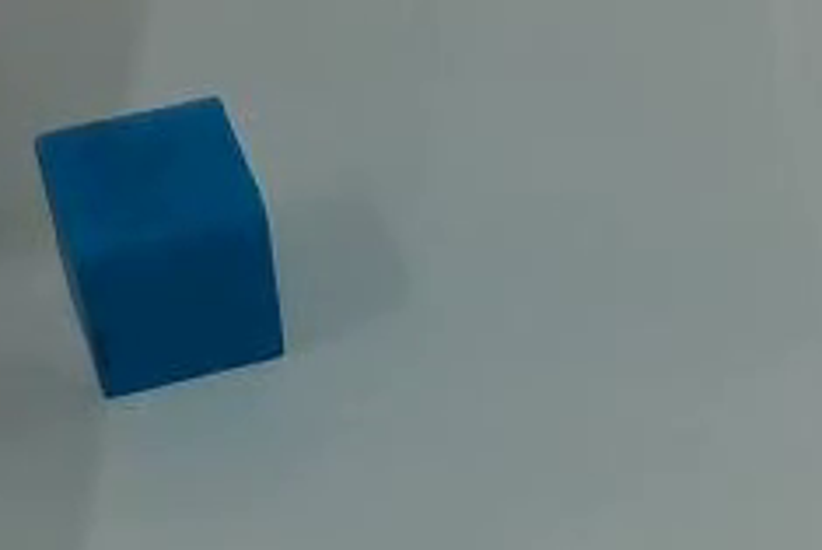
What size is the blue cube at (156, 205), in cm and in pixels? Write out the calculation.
Real size ≈ 6.8 cm
Edge pixels: (133, 112), (198, 374)
Size in pixels = √((198 - 133)² + (374 - 112)²) = 270 px
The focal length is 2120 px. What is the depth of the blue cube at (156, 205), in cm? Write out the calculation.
Distance from the camera = focal length · real size / size in pixels = 2120 · 6.8 / 270 = 53.4 cm
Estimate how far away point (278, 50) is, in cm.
64.0
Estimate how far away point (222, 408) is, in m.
0.544
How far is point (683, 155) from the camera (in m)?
0.603
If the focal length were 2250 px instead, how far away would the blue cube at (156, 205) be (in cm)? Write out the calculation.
Distance from the camera = focal length · real size / size in pixels = 2250 · 6.8 / 270 = 56.7 cm
